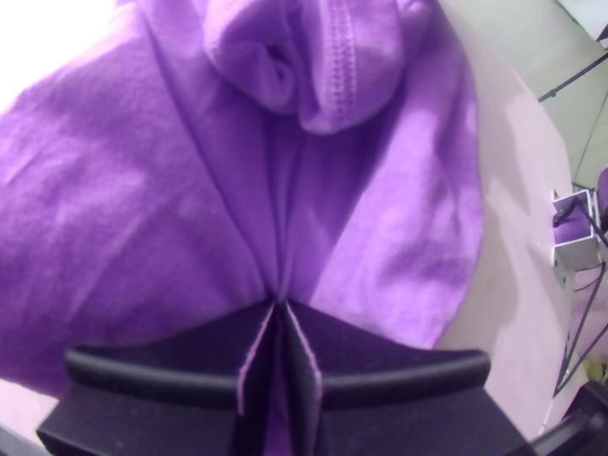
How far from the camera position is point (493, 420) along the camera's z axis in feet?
0.104

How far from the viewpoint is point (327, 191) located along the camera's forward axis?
11.0 centimetres

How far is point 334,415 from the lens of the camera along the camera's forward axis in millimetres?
37

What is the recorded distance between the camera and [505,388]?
4.75 inches

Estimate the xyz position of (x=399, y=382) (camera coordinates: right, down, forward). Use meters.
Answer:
(0.015, 0.023, 0.038)

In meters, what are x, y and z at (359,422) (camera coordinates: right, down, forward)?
(0.009, 0.029, 0.036)

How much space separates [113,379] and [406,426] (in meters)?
0.046

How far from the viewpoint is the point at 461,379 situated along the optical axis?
3.9cm

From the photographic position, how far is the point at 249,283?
95mm

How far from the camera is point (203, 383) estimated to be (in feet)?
0.116

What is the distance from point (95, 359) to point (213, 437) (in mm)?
23

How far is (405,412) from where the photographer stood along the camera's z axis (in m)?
0.037

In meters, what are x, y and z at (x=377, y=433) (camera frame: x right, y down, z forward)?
(0.011, 0.029, 0.034)

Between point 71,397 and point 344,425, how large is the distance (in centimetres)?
4.4

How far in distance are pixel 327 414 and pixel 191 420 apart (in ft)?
0.066

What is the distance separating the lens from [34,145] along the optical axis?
5.5 centimetres
